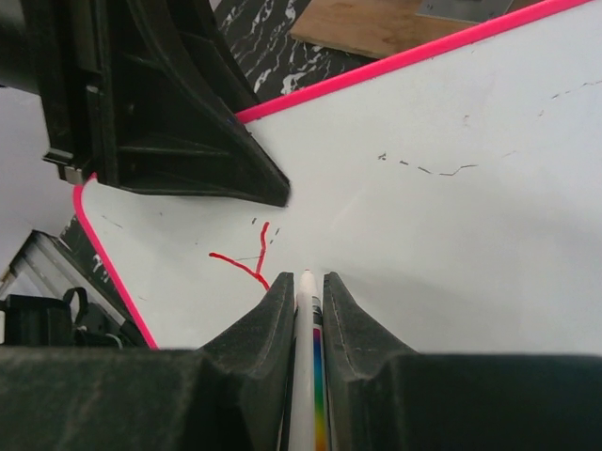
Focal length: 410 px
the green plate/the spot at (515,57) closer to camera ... No green plate in this image.
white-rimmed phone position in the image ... No white-rimmed phone in this image.
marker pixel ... (304,314)
